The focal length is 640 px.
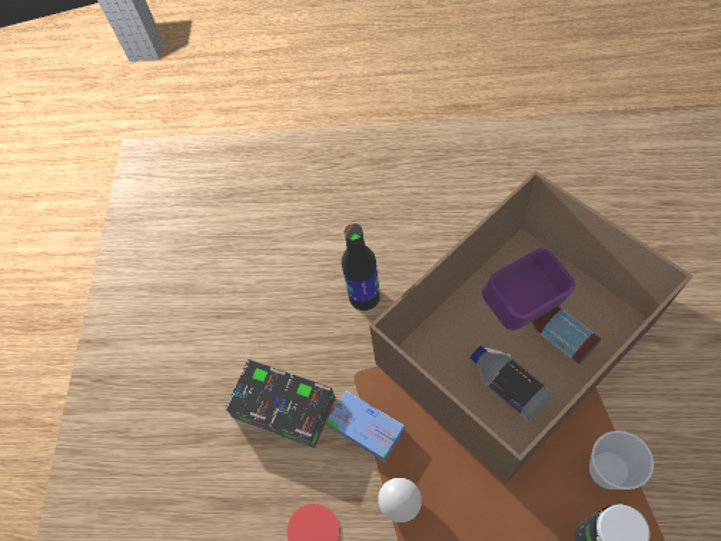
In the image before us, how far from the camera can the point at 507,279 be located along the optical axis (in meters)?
1.138

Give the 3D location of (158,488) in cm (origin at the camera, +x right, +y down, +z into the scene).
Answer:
(-35.2, 37.9, 108.5)

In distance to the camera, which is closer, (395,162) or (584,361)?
(584,361)

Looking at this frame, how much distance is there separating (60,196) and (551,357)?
196.7cm

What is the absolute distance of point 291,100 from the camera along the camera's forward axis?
8.259ft

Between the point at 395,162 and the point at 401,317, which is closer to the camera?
the point at 401,317

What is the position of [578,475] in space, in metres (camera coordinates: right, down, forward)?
(0.353, 0.333, 1.042)

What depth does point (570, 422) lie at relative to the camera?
1.085 m

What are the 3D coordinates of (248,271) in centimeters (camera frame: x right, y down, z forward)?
(-22.5, 0.1, 128.3)

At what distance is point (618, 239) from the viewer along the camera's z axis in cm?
107.8

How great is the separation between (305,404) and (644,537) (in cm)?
53.8

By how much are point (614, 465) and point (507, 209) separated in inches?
18.00

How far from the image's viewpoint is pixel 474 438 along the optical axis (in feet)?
3.286

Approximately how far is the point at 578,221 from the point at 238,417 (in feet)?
2.221

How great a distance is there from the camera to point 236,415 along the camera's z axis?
43.41 inches

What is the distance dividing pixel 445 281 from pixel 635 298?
334mm

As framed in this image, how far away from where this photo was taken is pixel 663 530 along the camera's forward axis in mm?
996

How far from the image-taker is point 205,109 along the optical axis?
8.320 ft

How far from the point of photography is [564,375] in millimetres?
1122

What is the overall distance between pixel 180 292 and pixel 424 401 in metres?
0.533
